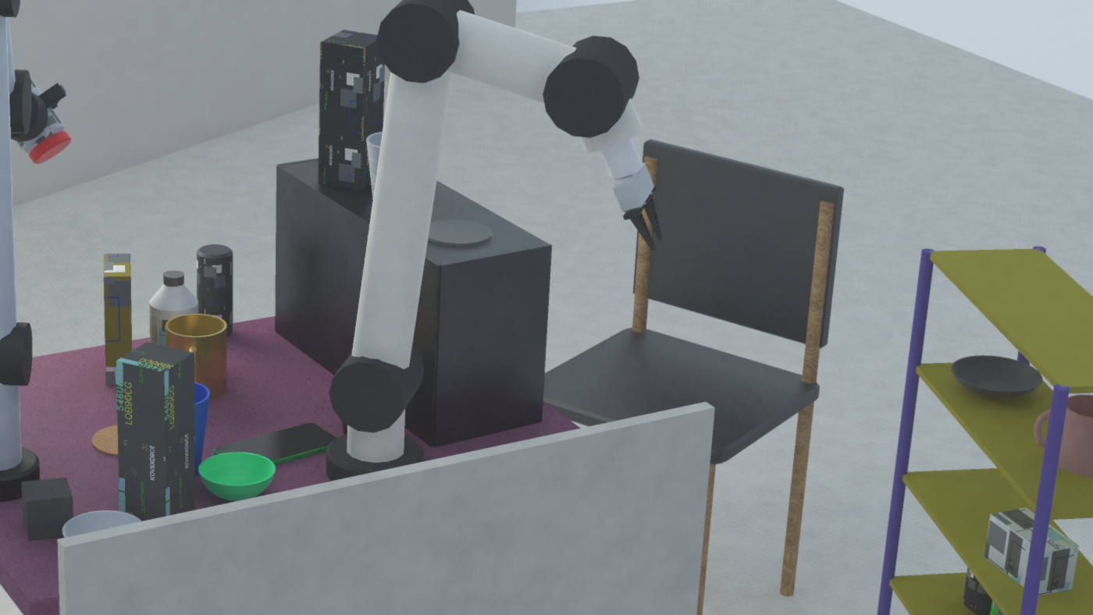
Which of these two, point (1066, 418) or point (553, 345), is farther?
point (553, 345)

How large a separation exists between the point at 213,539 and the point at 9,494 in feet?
1.405

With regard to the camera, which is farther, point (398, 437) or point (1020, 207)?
point (1020, 207)

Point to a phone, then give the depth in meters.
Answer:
(284, 443), 3.053 meters

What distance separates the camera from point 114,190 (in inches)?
255.58

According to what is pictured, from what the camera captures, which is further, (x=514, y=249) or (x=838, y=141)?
(x=838, y=141)

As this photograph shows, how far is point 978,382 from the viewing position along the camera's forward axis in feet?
11.680

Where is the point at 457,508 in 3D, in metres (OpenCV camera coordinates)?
(-0.106, 0.241, 2.734)

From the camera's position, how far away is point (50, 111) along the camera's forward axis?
309.7 centimetres

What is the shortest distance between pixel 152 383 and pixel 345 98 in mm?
616

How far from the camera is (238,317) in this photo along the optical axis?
18.620 feet

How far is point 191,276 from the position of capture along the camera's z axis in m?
5.912

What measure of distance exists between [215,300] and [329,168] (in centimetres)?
28.2

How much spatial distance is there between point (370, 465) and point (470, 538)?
0.790ft

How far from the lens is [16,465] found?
9.486ft

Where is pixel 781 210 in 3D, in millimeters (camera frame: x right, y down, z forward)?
(440, -182, 4266)

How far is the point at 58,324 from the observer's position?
5574 mm

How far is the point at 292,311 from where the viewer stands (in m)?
3.367
